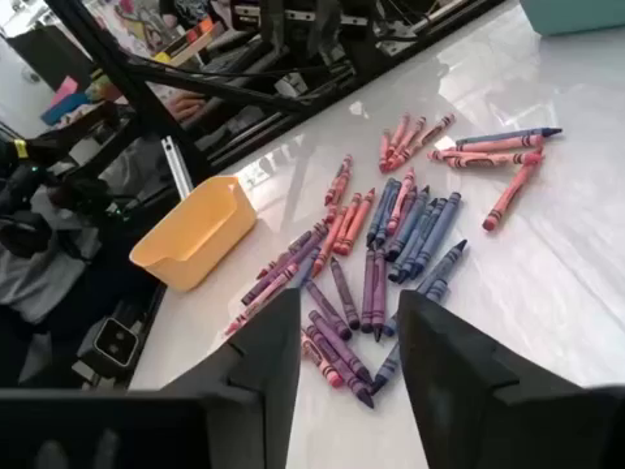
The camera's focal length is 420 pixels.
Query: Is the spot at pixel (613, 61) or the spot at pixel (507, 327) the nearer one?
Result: spot at pixel (507, 327)
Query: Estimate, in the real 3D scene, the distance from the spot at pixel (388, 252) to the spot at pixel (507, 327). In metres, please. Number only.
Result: 0.104
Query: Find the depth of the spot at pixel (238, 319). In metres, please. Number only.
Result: 0.358
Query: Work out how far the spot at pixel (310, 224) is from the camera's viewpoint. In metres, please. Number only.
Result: 0.425
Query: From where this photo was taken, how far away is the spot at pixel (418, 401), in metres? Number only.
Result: 0.089
